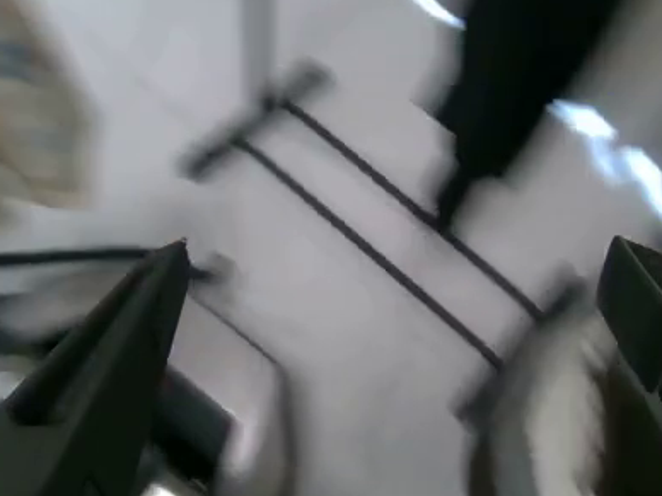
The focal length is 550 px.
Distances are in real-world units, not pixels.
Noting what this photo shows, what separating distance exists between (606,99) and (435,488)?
1017 millimetres

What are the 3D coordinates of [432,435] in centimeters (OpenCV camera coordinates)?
(18.5, 34.1, 97.6)

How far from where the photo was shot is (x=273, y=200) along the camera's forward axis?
1.125 meters

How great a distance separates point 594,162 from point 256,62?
2.663 ft

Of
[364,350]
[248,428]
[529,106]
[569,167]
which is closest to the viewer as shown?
[529,106]

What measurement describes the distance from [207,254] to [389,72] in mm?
612

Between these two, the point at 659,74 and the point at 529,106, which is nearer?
the point at 529,106

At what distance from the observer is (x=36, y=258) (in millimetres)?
1003

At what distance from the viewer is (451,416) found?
0.993m

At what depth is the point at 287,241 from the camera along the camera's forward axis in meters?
1.092

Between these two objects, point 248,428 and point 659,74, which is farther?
point 659,74

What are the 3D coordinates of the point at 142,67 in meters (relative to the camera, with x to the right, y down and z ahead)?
(-0.401, -0.386, 1.205)

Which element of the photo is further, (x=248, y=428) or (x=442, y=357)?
(x=442, y=357)

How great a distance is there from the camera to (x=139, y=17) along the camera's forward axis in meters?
1.256

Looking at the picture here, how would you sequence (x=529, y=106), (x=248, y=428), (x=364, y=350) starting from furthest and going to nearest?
(x=364, y=350), (x=248, y=428), (x=529, y=106)

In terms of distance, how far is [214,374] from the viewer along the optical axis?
73.1cm

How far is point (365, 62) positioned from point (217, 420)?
911 millimetres

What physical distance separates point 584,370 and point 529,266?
21.14 inches

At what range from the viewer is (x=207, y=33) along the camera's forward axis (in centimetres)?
126.4

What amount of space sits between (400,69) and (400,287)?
0.546 m

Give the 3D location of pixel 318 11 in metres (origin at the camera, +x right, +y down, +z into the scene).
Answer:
(-0.028, -0.567, 1.337)

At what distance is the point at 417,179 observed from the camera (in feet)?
3.895

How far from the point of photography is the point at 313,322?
3.392ft
